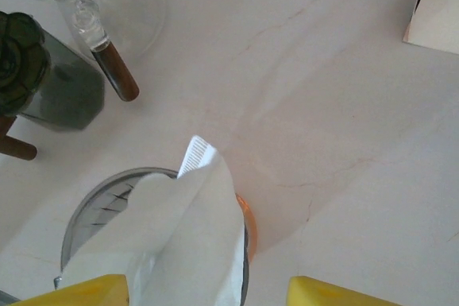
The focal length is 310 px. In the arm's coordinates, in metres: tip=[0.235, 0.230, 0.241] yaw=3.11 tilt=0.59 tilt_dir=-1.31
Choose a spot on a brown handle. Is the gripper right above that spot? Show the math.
Brown handle: at (108, 59)
Where the gripper would land: (220, 272)
Gap right in the image ≈ -0.119 m
Gap up in the image ≈ 0.156 m
Image right, in the arm's axes = (cos(yaw), sin(yaw)) = (cos(3.11), sin(3.11)) = (-1.000, 0.032)
Image up, in the arm's axes = (-sin(yaw), cos(yaw)) = (-0.032, -1.000)
Move = gap right · image right + gap up · image up = -0.119 · (-1.000, 0.032) + 0.156 · (-0.032, -1.000) = (0.114, -0.160) m
Goal = tip + move = (0.235, 0.230) + (0.114, -0.160) = (0.349, 0.070) m
Length of the move = √(0.114² + (-0.160)²) = 0.196 m
Lined up (within 0.02 m)? 0.196 ≥ 0.02, so no
